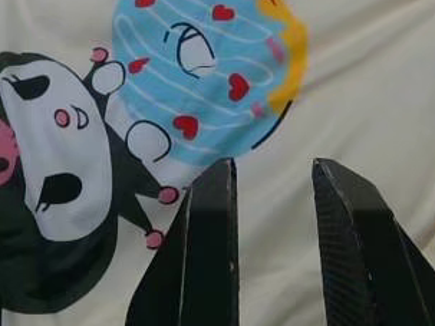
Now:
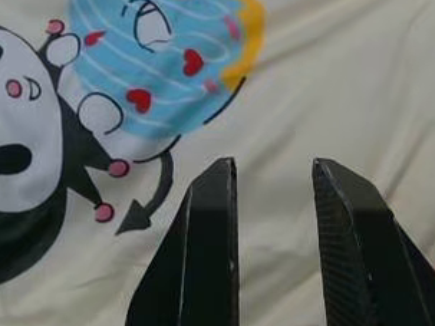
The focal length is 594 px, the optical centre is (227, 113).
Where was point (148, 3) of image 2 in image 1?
[190, 28]
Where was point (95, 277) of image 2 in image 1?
hidden
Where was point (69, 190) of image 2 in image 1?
[120, 218]
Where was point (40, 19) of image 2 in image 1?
[85, 48]
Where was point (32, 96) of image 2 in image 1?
[80, 125]
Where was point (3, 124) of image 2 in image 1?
[53, 153]
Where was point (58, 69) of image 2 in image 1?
[104, 97]
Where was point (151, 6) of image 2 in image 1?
[193, 31]
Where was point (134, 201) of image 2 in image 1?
hidden
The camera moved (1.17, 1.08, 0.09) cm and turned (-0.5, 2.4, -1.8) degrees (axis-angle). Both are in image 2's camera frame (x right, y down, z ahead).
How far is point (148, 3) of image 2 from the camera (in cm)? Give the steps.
Match in image 1: (190, 28)
Lens distortion: small
Without the rotation = (190, 28) rotated by (0.5, -2.4, 1.8) degrees = (168, 21)
Shift in x = 168 - 148 = 20 px
Pixels from centre = 168 - 227 = -59 px
Depth = (focal length · move right - pixels from centre · move ahead) / shift = (594 · 1.17 - (-59) · 0.09) / 20 = (694.98 - (-5.31)) / 20 = 700.29 / 20 = 35.0 cm
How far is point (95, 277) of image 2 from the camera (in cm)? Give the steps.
Match in image 1: hidden, so can't triangulate
Depth ≈ 31.3 cm
